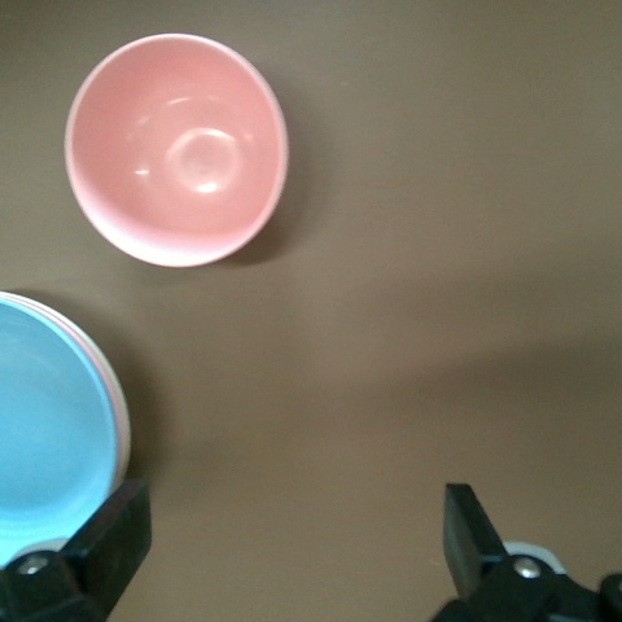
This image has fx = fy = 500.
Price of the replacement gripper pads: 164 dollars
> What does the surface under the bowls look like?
Plain, brownish and smooth
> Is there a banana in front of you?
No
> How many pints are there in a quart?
There are two pints in a quart.
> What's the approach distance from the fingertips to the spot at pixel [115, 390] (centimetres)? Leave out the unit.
18.5
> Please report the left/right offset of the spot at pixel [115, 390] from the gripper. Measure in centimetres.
left 14.0
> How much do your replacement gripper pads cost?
164 dollars
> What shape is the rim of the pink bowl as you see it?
Round
